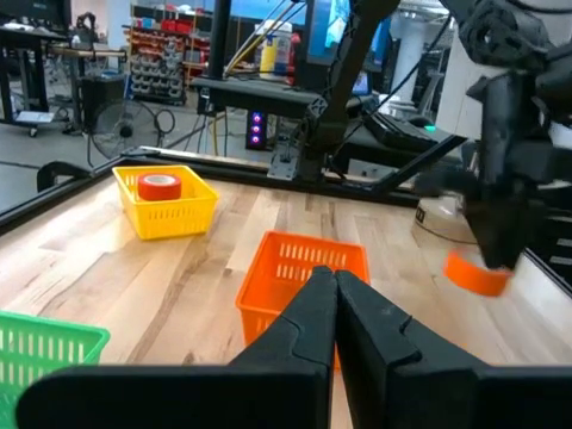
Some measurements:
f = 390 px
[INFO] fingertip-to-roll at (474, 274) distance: 35.3 cm
